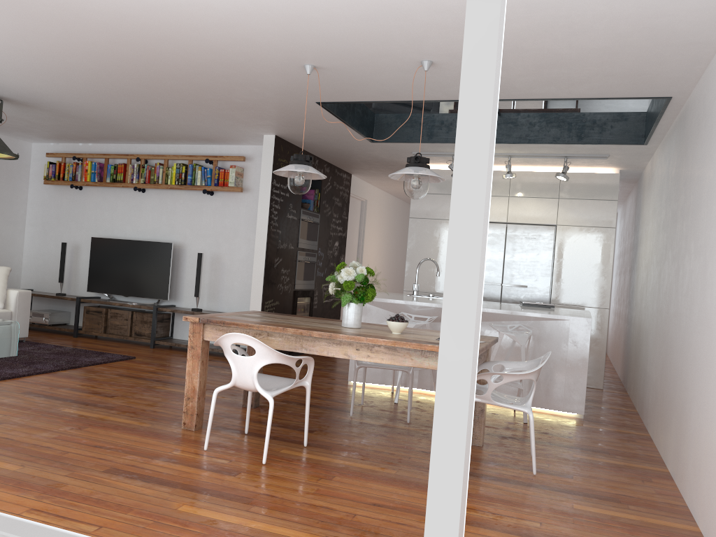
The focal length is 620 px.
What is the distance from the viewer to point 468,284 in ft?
5.12

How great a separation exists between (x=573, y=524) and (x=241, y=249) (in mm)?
5294

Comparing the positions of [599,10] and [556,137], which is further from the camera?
[556,137]

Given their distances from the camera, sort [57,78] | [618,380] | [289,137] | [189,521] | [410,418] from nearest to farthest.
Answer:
[189,521] < [410,418] < [57,78] < [289,137] < [618,380]

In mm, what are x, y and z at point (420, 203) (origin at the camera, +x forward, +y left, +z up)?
(7716, -779, 805)

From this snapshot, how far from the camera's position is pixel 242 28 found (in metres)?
3.71

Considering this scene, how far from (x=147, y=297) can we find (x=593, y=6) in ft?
20.1

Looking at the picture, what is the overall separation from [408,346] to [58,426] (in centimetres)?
224

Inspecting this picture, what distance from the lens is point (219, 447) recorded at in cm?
370

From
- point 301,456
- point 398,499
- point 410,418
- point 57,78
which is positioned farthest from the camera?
point 57,78

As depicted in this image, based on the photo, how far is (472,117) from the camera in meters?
1.57

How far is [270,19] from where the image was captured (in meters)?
3.55

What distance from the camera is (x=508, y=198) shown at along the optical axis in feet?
24.2

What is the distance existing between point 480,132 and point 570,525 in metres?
2.17

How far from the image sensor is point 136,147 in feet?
26.1

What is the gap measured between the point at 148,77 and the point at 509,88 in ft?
9.14

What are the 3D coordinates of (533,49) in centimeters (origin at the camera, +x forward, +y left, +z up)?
(368, -104, 130)

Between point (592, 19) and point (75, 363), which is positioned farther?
point (75, 363)

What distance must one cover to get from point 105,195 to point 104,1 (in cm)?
501

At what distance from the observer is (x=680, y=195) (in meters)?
4.35

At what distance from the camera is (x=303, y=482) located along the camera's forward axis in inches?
127

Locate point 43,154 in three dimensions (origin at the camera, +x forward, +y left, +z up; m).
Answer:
(8.46, 4.30, 1.56)

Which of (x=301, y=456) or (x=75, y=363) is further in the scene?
(x=75, y=363)
